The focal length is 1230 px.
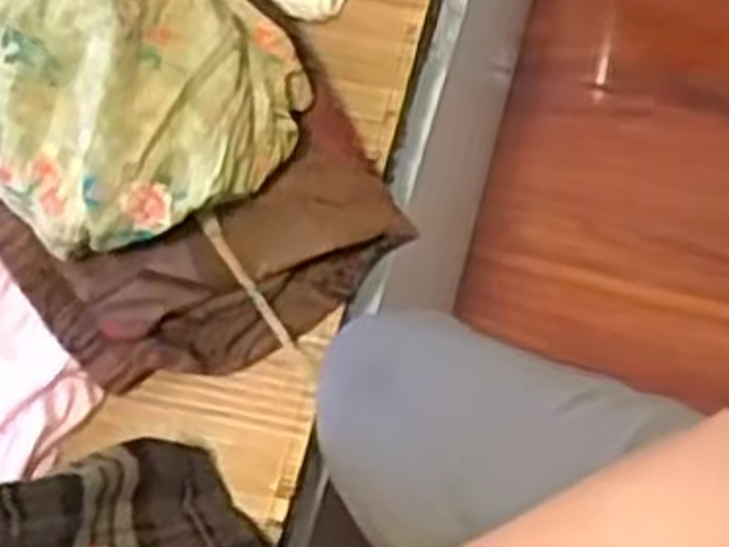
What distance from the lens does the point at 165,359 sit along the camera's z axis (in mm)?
698

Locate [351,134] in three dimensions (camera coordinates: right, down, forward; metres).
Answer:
(-0.006, -0.083, 0.740)

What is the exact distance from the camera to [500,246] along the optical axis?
116.1 cm

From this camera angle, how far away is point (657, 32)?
1226 mm

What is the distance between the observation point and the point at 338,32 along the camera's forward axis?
79.6 cm

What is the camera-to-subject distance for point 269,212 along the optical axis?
27.67 inches

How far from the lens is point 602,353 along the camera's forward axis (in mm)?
1110

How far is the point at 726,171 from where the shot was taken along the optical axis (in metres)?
1.174

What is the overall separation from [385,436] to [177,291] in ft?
0.457

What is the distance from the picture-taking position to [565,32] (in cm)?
121.6

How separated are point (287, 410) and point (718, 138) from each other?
0.651 metres

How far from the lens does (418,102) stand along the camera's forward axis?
2.604 ft

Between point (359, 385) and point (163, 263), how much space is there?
127 millimetres

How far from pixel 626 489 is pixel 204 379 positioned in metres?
0.328

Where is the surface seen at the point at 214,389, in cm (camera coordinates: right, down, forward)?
(-7.9, 6.2, 71.0)

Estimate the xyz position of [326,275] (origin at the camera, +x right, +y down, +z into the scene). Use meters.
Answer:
(-0.019, 0.000, 0.714)
